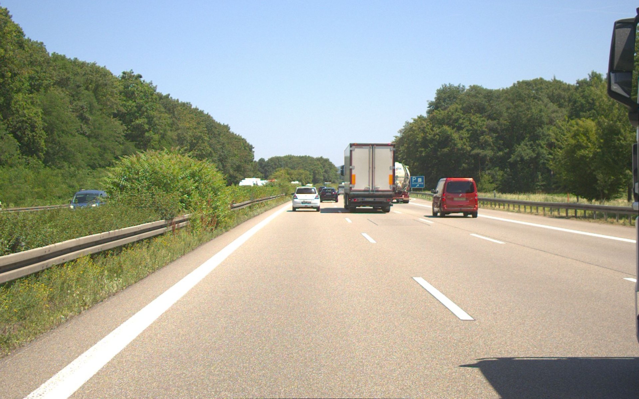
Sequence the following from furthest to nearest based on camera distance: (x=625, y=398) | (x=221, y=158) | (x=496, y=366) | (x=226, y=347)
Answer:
1. (x=221, y=158)
2. (x=226, y=347)
3. (x=496, y=366)
4. (x=625, y=398)

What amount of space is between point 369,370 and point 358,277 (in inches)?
373

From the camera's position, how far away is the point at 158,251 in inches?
881

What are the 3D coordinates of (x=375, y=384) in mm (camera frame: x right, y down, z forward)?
(449, 1438, 8729)

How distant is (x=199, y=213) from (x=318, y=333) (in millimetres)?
20363

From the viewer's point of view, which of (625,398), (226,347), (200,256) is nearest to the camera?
(625,398)

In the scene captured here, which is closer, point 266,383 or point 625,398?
point 625,398

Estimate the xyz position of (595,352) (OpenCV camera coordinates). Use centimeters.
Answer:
(254, 142, 1040)

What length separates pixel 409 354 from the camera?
10260mm

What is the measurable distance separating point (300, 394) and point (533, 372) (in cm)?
214

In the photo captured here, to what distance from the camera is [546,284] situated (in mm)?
17653

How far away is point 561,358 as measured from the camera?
33.5 ft

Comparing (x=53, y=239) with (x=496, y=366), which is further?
(x=53, y=239)

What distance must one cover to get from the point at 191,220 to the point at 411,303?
16178 millimetres

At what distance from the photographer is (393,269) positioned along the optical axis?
807 inches

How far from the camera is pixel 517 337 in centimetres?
1137

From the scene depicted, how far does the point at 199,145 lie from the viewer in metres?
37.0

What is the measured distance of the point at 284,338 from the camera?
37.4ft

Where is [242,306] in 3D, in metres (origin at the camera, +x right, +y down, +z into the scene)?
(-0.94, 1.37, 14.25)

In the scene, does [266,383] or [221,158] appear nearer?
[266,383]

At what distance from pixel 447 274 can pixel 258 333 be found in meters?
8.36

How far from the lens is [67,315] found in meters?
13.0

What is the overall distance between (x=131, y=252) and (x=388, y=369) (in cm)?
1194
